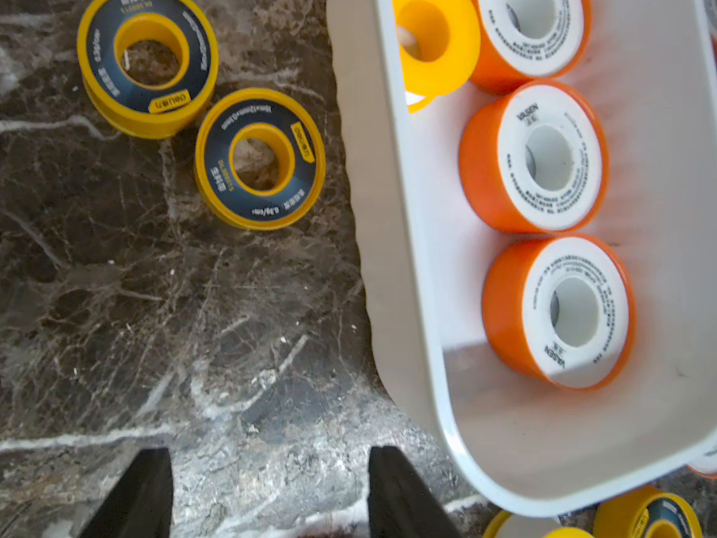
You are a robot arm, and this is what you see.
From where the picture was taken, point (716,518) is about 33.3 cm away.
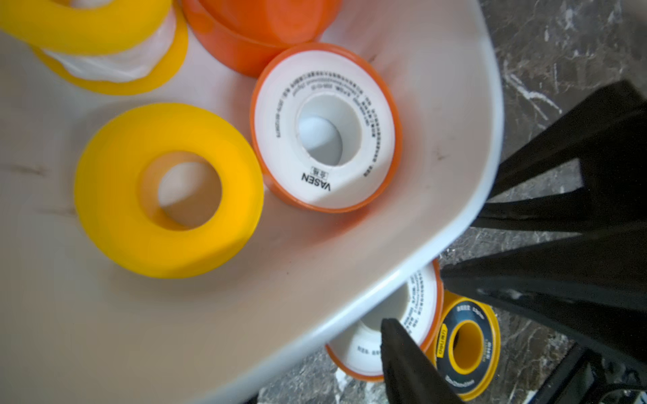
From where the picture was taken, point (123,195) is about 7.5 cm away.
